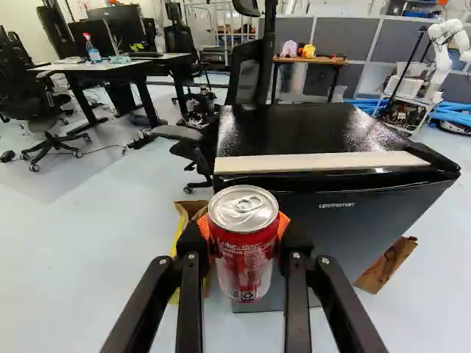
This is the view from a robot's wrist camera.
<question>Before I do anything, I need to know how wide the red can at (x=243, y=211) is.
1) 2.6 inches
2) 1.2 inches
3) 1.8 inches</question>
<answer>3)</answer>
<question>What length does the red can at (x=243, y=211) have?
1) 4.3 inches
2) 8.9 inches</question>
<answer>1)</answer>
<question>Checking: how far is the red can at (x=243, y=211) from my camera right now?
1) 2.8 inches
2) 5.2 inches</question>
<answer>2)</answer>
